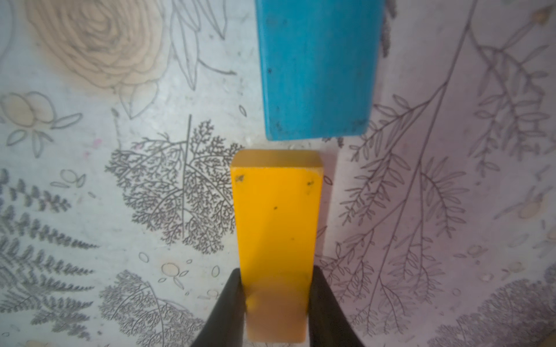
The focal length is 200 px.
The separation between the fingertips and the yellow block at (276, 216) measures 4.4 centimeters.
